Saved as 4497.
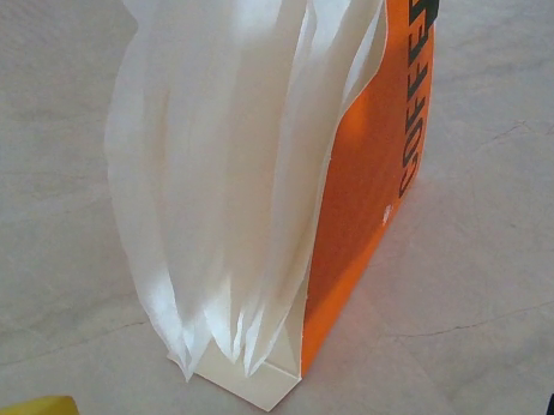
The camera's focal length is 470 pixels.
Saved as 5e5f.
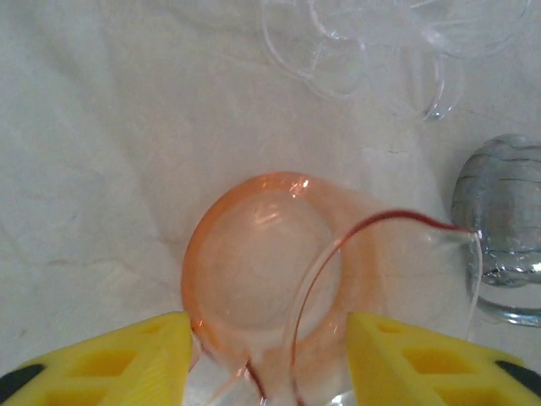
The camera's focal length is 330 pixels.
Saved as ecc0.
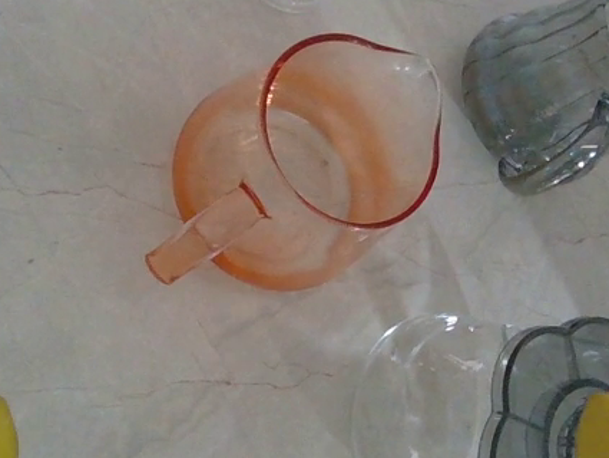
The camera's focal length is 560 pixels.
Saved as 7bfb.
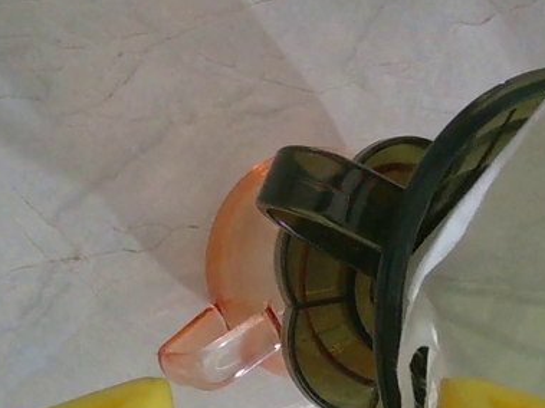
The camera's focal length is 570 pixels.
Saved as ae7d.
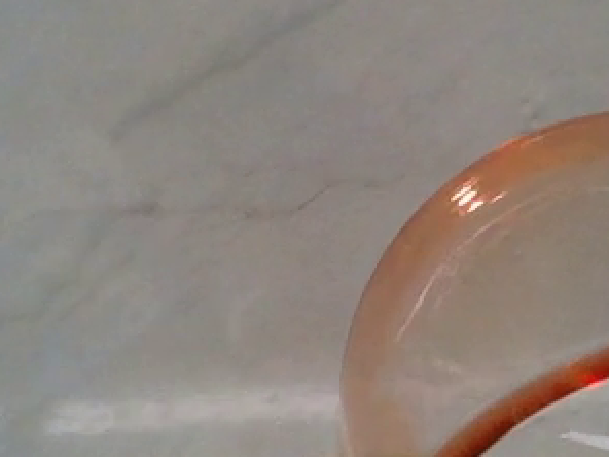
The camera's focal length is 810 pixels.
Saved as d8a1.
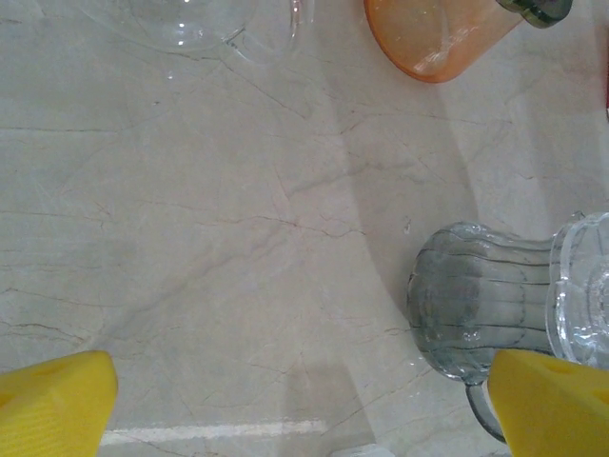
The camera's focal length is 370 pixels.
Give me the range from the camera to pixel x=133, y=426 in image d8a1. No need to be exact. 175 mm
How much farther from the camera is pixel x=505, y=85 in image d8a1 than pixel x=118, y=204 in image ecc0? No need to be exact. 82 mm
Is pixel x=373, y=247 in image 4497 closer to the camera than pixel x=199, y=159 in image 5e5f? No
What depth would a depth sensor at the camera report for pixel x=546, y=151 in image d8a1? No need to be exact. 353 mm
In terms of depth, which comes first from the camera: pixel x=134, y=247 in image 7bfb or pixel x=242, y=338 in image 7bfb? Pixel x=242, y=338 in image 7bfb
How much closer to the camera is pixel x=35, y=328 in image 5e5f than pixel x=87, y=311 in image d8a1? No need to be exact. 34 mm
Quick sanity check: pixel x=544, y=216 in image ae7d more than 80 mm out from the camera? Yes
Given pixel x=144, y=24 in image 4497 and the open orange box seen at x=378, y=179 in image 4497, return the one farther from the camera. The open orange box seen at x=378, y=179 in image 4497
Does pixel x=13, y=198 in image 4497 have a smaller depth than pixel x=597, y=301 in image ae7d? No
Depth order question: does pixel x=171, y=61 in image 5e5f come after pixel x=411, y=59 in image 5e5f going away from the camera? No
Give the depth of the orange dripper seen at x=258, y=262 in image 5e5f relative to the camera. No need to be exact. 177 mm
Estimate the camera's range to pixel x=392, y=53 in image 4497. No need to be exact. 141 mm
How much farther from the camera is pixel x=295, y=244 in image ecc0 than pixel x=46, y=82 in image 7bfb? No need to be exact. 37 mm
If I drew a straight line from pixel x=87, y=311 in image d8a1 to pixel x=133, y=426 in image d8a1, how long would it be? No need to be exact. 59 mm
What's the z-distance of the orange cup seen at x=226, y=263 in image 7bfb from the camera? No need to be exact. 250 mm
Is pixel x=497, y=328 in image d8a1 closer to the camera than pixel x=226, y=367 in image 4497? No
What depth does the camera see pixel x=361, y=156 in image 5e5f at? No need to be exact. 204 mm
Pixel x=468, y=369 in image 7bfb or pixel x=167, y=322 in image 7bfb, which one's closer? Pixel x=468, y=369 in image 7bfb
